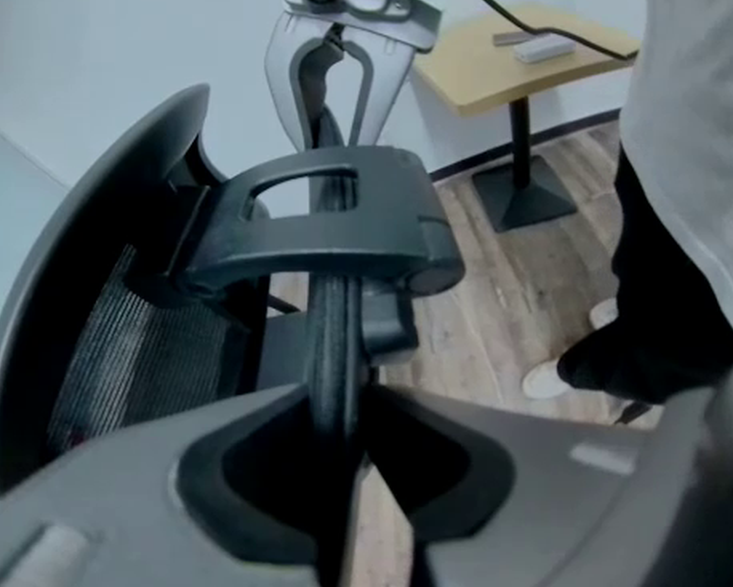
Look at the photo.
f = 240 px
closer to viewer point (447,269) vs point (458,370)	point (447,269)
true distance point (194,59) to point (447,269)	134 cm
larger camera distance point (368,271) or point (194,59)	point (194,59)
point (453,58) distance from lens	56 cm
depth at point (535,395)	79 cm
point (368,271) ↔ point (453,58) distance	92 cm
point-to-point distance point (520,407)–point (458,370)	29 cm
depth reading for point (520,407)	84 cm
